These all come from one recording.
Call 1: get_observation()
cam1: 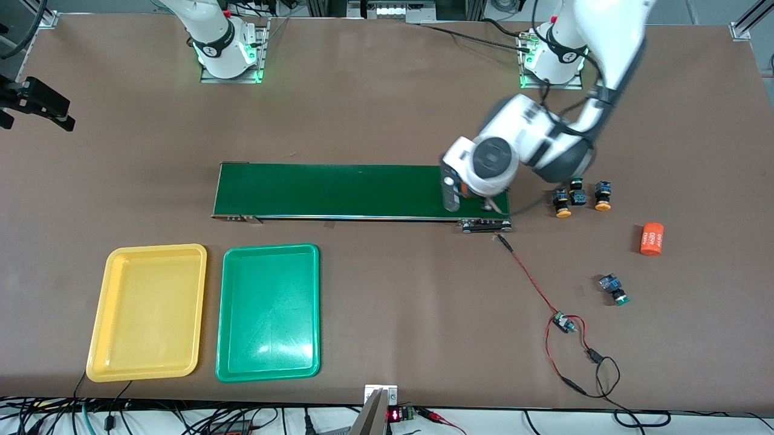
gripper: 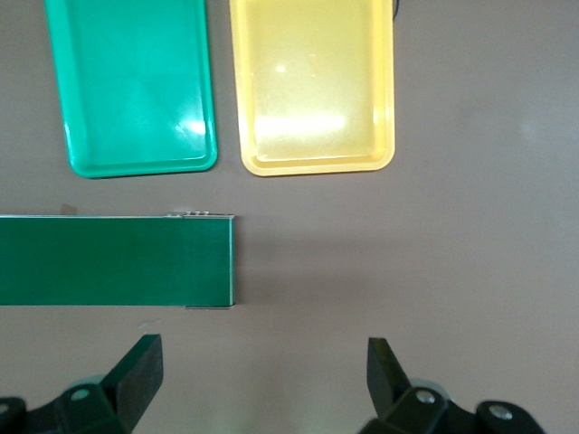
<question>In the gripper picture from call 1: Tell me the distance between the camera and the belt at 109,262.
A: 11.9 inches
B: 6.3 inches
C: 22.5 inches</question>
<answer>C</answer>
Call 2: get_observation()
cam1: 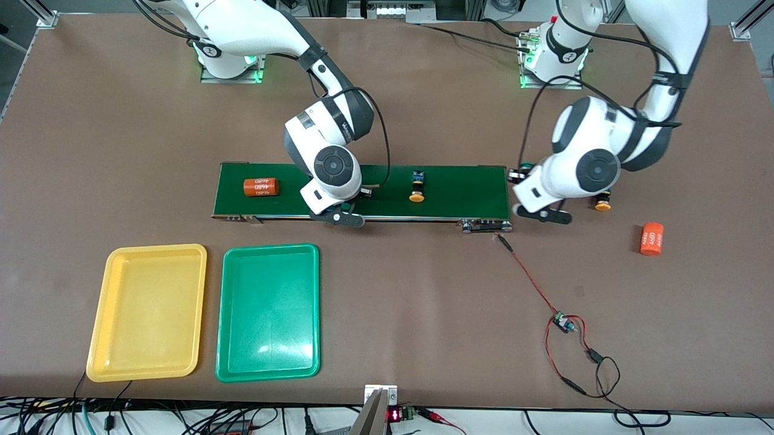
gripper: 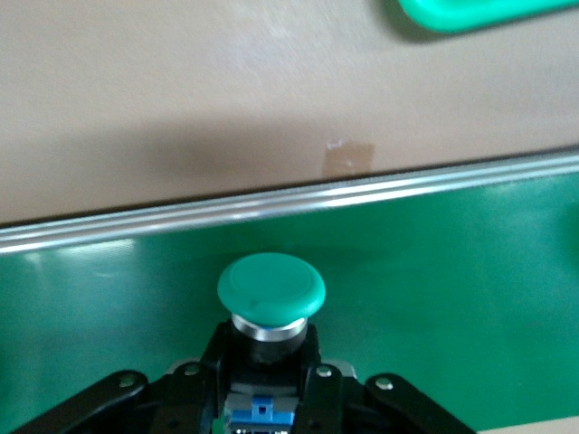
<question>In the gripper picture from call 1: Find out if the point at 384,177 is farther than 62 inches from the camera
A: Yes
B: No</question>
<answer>B</answer>
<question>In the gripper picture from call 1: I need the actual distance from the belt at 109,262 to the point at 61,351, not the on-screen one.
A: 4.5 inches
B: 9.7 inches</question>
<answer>B</answer>
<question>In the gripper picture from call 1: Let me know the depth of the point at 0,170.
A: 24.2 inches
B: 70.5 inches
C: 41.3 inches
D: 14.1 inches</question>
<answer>A</answer>
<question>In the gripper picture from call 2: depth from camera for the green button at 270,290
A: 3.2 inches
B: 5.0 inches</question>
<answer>B</answer>
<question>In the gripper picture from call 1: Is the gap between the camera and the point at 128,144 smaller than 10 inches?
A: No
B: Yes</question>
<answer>A</answer>
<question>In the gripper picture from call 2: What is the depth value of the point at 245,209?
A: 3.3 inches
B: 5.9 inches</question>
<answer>B</answer>
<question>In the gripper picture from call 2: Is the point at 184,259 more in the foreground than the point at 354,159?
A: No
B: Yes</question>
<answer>B</answer>
